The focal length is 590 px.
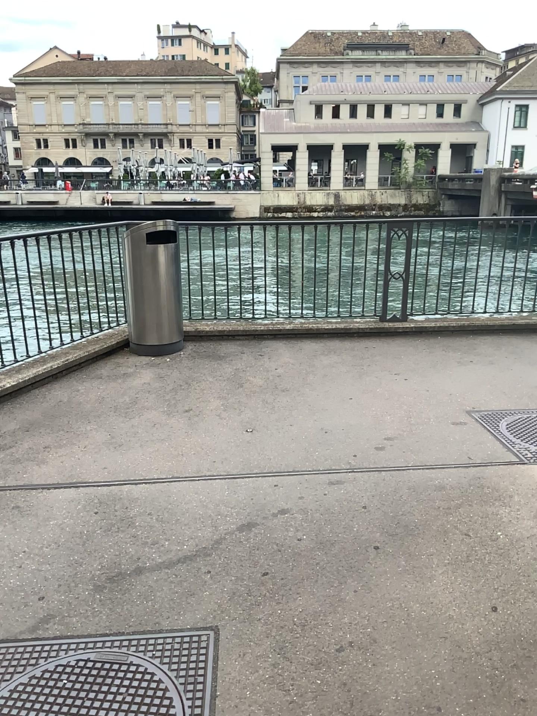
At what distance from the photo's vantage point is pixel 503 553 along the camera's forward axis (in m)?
2.44

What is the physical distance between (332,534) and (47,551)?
1240 millimetres

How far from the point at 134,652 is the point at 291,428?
189 centimetres

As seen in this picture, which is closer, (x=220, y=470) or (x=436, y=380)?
(x=220, y=470)

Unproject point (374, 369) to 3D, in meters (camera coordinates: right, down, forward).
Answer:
(0.87, 0.15, 4.79)

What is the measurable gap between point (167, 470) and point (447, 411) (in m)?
1.88

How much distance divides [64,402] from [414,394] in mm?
2481

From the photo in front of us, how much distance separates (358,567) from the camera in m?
2.38

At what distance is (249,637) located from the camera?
81.2 inches

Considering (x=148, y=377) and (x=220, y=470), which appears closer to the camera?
(x=220, y=470)

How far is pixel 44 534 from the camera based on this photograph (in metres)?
2.67

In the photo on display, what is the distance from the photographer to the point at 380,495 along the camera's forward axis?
291cm

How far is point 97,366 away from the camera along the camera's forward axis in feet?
16.3

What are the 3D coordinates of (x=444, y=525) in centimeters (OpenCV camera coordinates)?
(79, 78, 264)

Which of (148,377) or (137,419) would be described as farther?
(148,377)

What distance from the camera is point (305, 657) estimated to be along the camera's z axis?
77.4 inches

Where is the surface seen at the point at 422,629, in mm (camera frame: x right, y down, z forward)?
(538, 968, 2057)

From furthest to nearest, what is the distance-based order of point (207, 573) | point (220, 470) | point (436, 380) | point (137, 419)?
point (436, 380), point (137, 419), point (220, 470), point (207, 573)

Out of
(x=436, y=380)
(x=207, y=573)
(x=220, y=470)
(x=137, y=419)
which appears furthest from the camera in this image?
(x=436, y=380)

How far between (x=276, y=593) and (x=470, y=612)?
70 centimetres

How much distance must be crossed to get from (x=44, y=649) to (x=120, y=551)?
1.77 ft

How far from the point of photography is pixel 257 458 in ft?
11.0

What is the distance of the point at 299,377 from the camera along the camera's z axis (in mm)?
4652
